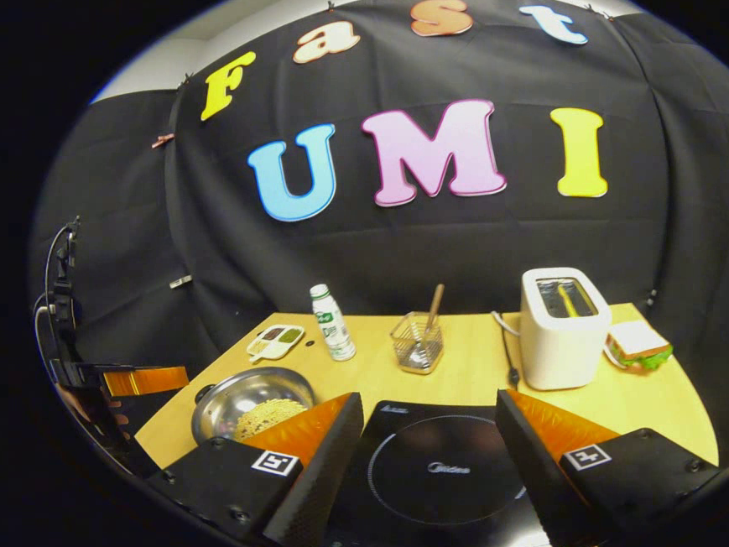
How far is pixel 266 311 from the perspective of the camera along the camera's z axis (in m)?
1.02

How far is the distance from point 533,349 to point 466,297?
1.411 ft

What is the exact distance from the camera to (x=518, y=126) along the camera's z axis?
55.4 cm

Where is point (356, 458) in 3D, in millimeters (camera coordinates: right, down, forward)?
(-30, 293, 296)

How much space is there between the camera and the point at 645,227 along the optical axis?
0.49 meters

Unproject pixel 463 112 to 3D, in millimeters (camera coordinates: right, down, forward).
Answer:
(246, -523, 592)

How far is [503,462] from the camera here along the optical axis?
214mm

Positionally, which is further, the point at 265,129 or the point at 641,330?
the point at 265,129

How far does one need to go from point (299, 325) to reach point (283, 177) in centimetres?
53.5

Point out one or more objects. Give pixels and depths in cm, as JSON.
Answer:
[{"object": "pot", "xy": [248, 400], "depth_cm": 49.3}, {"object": "sandwich", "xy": [637, 343], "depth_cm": 27.4}, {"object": "cooktop", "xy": [441, 471], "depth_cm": 23.6}, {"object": "toaster", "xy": [561, 327], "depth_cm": 29.5}]

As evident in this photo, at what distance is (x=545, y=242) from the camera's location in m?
0.64

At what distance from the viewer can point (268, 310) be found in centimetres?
101.8

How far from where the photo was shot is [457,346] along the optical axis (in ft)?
1.84

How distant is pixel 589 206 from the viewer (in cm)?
55.5

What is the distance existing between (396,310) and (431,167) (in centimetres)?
51.7

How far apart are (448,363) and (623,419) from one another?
14.93 inches

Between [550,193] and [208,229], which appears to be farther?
[208,229]

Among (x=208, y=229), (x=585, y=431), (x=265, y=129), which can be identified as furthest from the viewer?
(x=208, y=229)
